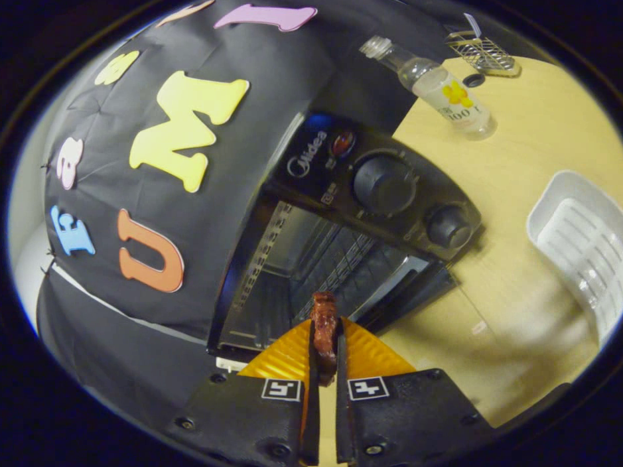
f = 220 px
How far is the surface at (420, 381) from me, looking through this camera?
The camera is 57 millimeters from the surface at (420, 381).
The surface at (195, 350) is how far from the camera?
Somewhere near 768 millimeters.
Quick one: depth of the surface at (223, 239)?
Looks like 588 millimeters.
Farther one, the surface at (443, 308) or the surface at (200, 328)?
That would be the surface at (200, 328).
Give me the direct distance from the surface at (207, 265) to the surface at (195, 350).
That's roughly 585 millimeters.
Depth of the surface at (180, 180) from the viewer?
Around 493 millimeters.
